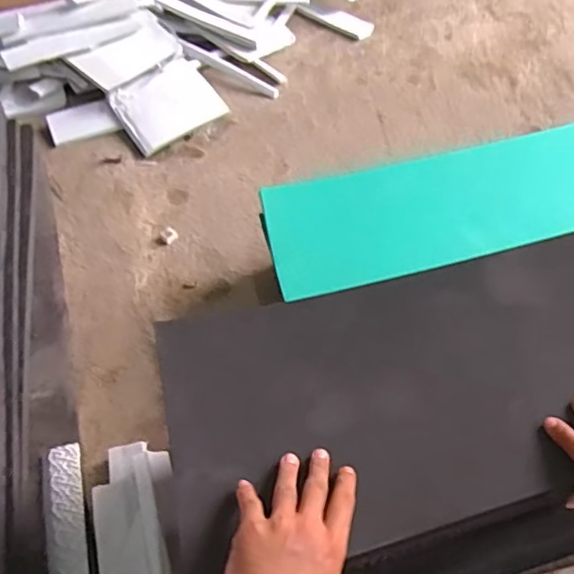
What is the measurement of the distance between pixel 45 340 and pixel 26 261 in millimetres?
146

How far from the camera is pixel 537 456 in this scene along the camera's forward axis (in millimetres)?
521

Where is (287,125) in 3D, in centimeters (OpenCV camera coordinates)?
(0.3, -31.5, 113.1)

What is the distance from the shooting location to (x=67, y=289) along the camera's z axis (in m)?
0.94

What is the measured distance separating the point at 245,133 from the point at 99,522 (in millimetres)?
735

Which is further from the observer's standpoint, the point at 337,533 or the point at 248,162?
the point at 248,162

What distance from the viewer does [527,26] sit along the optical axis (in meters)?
1.23

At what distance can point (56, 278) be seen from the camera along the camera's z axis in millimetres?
950

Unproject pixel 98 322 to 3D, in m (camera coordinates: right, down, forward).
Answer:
(-0.290, 0.055, 0.908)

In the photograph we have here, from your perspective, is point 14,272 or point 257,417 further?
point 14,272

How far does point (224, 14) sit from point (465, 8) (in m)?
0.53

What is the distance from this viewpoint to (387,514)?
50.5cm

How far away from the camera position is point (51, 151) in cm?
111.6

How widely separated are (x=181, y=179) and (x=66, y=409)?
0.47 m

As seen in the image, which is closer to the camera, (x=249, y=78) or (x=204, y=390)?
(x=204, y=390)

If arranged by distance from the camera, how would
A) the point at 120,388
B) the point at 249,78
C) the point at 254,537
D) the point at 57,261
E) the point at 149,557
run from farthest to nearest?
the point at 249,78 > the point at 57,261 > the point at 120,388 > the point at 149,557 > the point at 254,537

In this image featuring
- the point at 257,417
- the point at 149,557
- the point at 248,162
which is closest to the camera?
the point at 257,417

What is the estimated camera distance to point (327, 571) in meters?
0.45

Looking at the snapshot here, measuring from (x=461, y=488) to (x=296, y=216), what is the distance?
18.47 inches

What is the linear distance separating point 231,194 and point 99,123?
0.31 meters

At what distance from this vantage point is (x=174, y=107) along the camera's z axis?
45.44 inches

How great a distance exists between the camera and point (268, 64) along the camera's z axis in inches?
48.27

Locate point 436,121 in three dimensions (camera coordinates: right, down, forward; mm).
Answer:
(292, -321, 1105)
